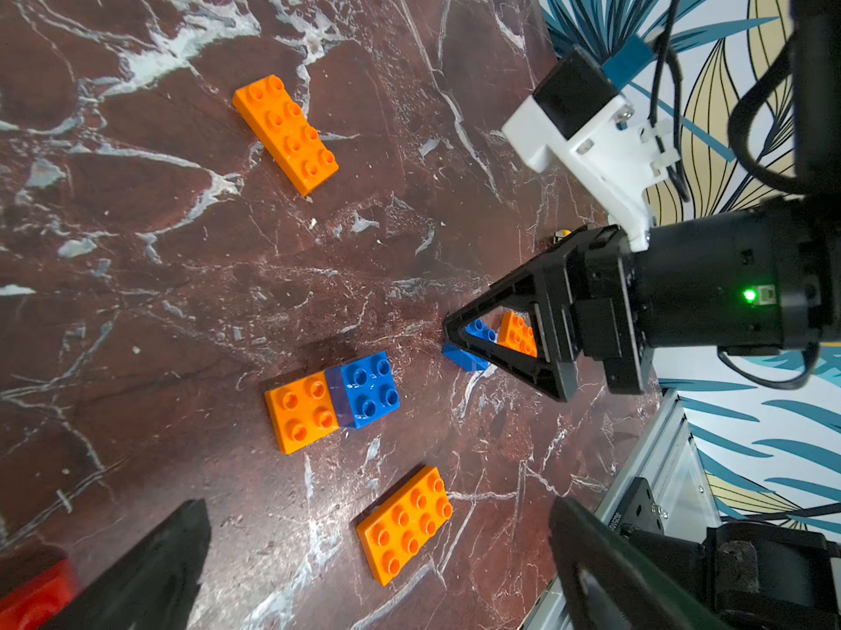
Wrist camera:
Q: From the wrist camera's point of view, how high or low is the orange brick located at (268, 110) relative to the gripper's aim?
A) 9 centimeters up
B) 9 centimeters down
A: A
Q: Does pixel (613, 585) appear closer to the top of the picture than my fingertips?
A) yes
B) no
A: B
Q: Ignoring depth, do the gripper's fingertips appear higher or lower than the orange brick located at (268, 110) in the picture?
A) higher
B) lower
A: B
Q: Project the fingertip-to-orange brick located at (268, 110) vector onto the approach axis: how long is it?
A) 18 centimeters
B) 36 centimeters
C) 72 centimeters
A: A
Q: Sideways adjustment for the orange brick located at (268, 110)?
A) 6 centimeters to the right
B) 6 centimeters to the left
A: B
